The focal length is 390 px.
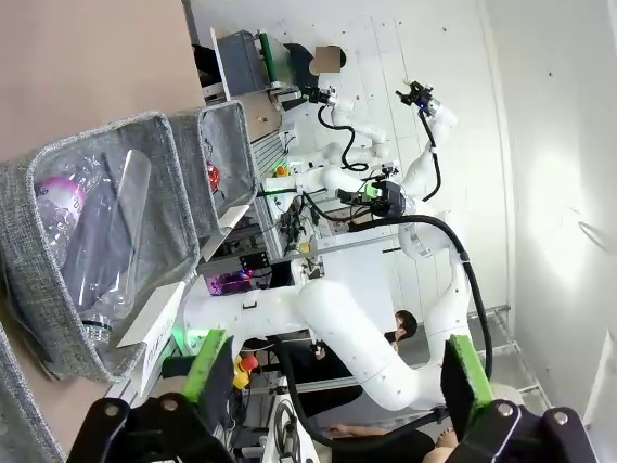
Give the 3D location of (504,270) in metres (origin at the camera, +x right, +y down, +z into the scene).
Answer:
(2.151, 0.416, 3.939)

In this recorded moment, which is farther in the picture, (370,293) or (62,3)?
(370,293)

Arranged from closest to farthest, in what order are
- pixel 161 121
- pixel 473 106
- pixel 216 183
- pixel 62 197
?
pixel 62 197 < pixel 161 121 < pixel 216 183 < pixel 473 106

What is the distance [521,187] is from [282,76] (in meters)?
2.49

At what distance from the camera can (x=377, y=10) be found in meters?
3.15

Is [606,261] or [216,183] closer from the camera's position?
[216,183]

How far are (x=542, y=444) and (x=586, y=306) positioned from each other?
117.59 inches

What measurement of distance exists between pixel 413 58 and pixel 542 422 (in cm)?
370.3

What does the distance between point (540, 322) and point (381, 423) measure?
177.2 centimetres

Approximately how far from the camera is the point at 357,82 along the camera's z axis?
3.41 metres

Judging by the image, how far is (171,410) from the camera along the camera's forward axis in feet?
0.31

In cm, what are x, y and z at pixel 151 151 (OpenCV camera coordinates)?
(-21.4, -11.0, 50.1)

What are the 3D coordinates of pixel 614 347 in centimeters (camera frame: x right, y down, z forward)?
(200.8, 74.4, 194.4)

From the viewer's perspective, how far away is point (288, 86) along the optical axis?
2.17 m

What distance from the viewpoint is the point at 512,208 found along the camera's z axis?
360.4 centimetres

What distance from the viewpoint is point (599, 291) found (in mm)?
2108

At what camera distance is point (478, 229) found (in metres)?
3.80

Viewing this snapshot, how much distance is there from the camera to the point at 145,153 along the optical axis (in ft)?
1.65

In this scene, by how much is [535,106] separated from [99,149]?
312.3 cm

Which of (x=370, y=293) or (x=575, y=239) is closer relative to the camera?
(x=370, y=293)

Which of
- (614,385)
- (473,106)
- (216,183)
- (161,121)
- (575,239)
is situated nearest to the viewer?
(161,121)

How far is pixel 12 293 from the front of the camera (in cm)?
26.4

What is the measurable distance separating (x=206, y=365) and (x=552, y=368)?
378.6 cm
